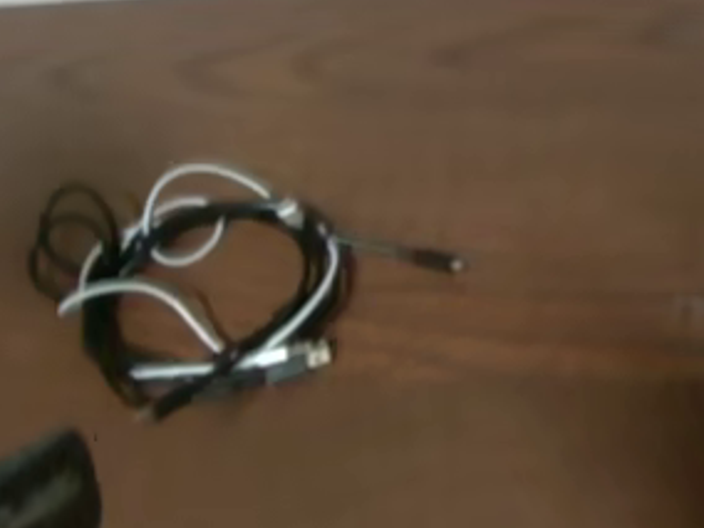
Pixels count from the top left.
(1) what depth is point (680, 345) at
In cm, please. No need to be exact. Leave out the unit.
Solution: 36
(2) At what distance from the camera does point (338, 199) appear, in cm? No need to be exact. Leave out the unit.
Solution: 49
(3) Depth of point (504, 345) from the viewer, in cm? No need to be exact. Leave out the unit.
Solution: 39
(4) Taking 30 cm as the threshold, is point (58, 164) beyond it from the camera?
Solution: Yes.
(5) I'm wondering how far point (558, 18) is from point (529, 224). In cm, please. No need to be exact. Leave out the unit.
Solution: 18
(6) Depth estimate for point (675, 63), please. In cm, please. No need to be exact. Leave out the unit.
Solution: 48
